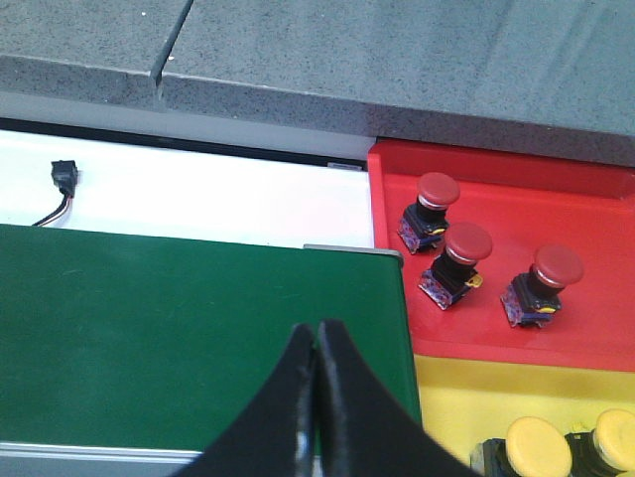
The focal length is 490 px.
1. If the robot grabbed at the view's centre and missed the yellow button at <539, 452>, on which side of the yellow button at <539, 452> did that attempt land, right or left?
Left.
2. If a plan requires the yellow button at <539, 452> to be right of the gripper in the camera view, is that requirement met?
Yes.
